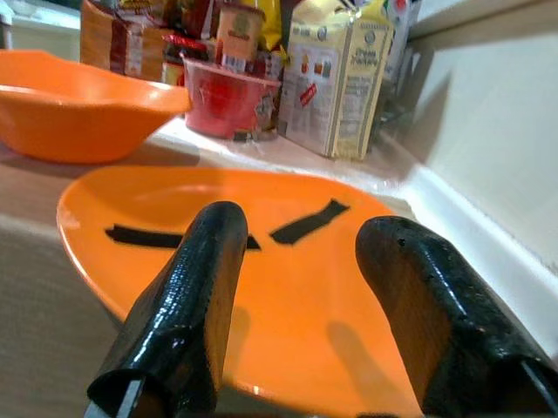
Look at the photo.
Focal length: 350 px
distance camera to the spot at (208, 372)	6 centimetres
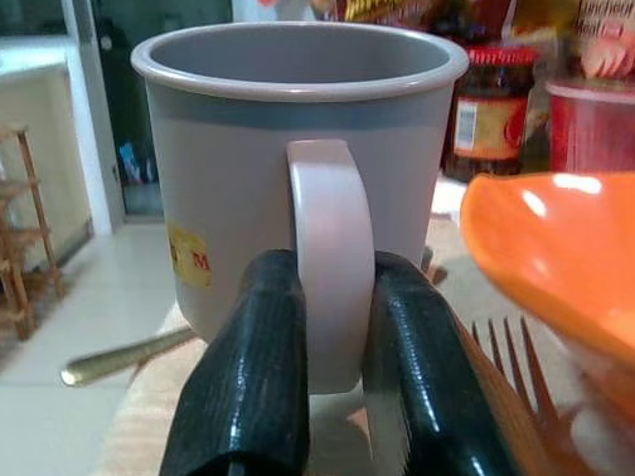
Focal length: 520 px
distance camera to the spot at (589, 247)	24 centimetres
